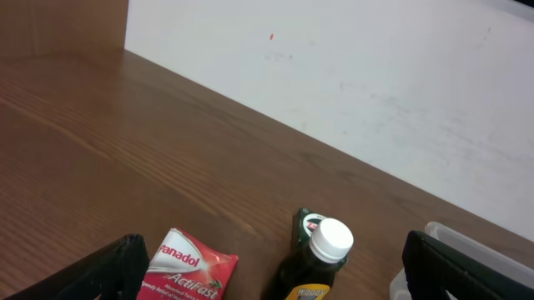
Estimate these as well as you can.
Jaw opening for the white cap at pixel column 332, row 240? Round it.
It measures about 3 cm.
